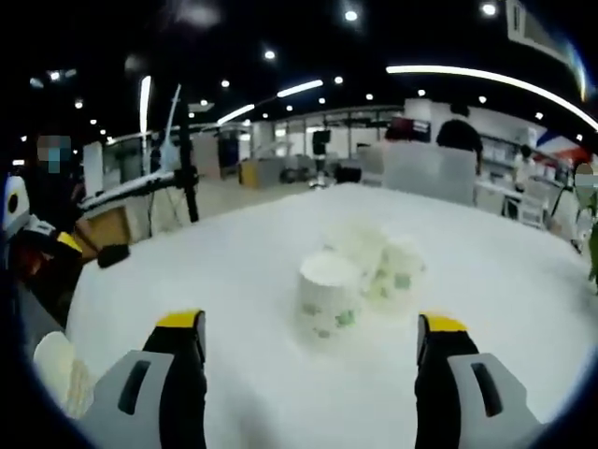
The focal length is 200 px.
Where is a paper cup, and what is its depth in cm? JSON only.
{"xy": [329, 298], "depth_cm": 13.9}
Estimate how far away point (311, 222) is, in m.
0.494
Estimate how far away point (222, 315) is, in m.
0.202
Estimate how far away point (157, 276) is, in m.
0.259
